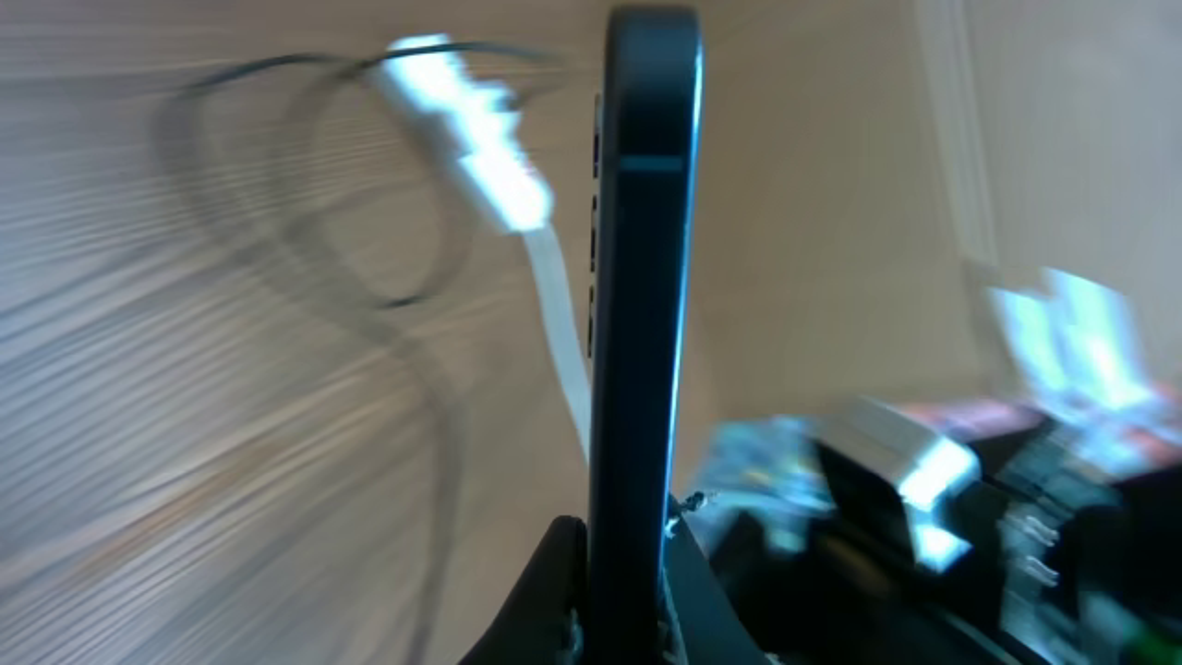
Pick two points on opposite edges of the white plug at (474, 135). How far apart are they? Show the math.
True size ≈ 7.8 cm
Endpoints: (443, 160), (507, 110)
Apparent size = sqrt((507 - 443)^2 + (160 - 110)^2) = 81 px
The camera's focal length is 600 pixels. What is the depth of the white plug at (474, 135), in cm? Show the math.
Distance = focal length * true size / apparent size = 600 * 7.8 / 81 = 57.8 cm
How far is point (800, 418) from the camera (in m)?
1.047
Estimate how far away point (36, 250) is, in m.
0.299
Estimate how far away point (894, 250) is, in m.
0.888
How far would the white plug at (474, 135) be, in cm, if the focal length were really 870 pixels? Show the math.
Distance = focal length * true size / apparent size = 870 * 7.8 / 81 = 83.8 cm
